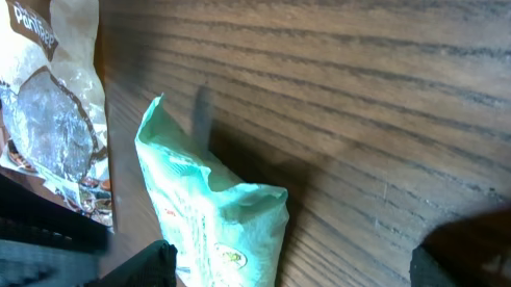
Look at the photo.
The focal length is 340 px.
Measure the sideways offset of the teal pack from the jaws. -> 2.6 cm to the left
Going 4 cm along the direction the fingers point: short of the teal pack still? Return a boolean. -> false
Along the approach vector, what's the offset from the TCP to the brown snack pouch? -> 16.5 cm
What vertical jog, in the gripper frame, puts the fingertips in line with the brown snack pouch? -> 5.7 cm up
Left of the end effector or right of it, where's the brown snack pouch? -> left
